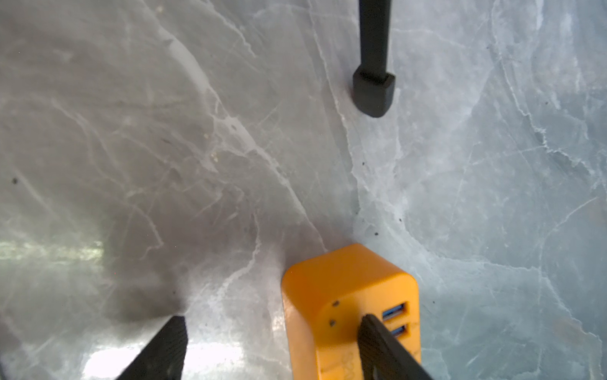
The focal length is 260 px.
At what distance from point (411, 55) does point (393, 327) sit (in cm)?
11.6

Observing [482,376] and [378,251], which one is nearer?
[378,251]

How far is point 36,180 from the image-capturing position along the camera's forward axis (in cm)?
7.4

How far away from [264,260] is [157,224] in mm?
46

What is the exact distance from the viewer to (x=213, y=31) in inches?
3.56

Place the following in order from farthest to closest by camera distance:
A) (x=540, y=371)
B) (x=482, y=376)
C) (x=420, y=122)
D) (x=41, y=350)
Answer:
(x=540, y=371) → (x=482, y=376) → (x=420, y=122) → (x=41, y=350)

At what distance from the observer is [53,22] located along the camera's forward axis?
7.0cm

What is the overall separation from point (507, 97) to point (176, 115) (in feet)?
0.61

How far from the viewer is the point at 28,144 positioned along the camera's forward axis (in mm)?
71

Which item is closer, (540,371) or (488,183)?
(488,183)

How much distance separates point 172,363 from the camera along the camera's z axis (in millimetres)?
74

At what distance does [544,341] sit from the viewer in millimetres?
232

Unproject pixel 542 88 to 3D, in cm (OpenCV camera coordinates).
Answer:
(14.9, -6.0, 18.0)

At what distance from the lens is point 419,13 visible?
0.13 meters

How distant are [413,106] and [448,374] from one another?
0.17 meters

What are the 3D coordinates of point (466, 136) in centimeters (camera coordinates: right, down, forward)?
(9.1, -2.9, 15.7)

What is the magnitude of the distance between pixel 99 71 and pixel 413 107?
13.6 centimetres

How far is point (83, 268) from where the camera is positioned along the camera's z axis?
3.28 inches

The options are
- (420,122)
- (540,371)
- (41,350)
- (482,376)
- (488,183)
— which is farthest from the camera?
(540,371)

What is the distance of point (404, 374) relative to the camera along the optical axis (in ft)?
0.25

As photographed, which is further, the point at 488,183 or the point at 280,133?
the point at 488,183

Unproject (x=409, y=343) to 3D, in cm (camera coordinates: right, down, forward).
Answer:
(4.3, 5.9, 11.3)
